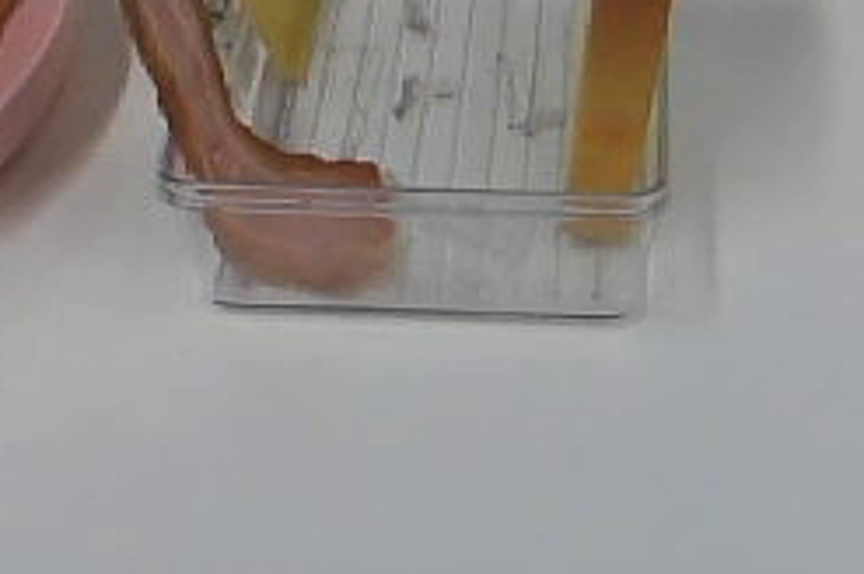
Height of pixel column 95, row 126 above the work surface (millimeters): 0
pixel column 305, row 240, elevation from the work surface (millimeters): 24
